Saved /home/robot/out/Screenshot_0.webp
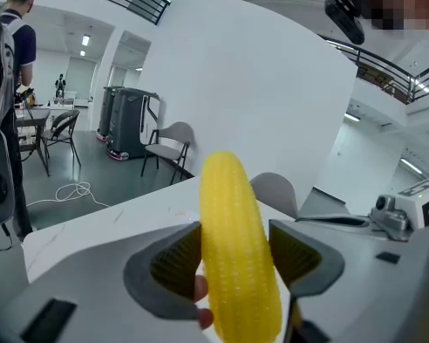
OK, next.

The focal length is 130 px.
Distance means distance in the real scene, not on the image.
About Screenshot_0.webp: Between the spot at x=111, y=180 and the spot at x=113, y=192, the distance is 24.6 cm.
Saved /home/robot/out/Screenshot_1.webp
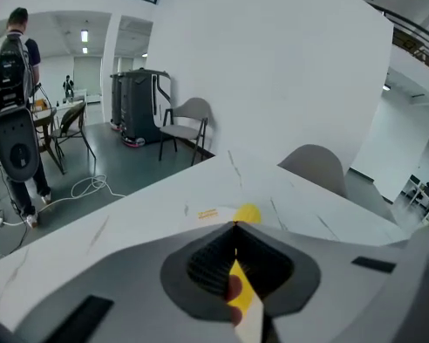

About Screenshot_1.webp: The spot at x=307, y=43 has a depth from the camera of 63.7 cm.
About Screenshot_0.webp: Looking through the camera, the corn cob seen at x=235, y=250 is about 7.9 cm away.
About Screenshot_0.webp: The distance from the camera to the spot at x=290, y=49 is 90.2 cm.
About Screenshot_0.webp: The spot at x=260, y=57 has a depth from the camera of 110.2 cm.
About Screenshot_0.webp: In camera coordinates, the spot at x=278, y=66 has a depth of 103.1 cm.
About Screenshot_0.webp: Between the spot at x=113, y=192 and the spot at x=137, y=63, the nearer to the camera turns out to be the spot at x=113, y=192.
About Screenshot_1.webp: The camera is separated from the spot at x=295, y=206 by 26.9 cm.
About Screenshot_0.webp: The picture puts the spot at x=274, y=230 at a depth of 8.4 cm.
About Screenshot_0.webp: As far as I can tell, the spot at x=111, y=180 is 143.9 cm from the camera.
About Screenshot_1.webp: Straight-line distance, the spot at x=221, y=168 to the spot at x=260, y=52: 133.0 cm.
